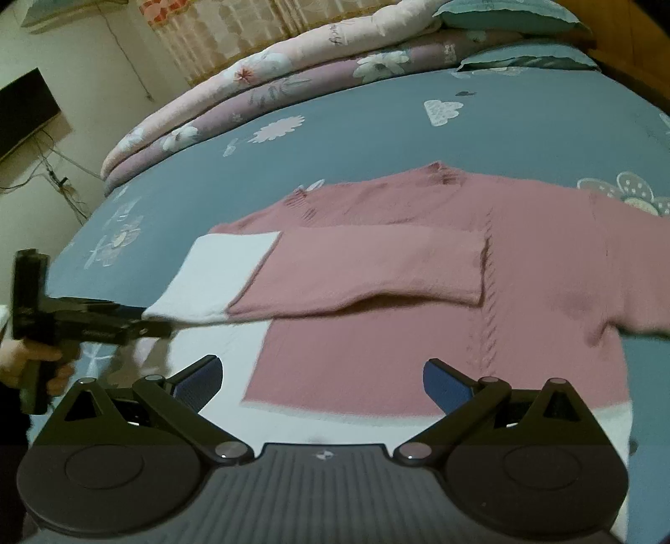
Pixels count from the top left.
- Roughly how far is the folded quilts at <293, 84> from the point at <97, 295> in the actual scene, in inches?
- 30.6 inches
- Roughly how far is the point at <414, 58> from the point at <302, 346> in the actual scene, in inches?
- 32.9 inches
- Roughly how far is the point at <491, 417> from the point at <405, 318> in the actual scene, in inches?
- 6.3 inches
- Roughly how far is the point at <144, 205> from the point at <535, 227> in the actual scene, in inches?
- 34.0 inches
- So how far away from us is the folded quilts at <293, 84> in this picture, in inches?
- 31.2 inches
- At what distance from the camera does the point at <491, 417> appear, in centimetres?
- 6.7 centimetres
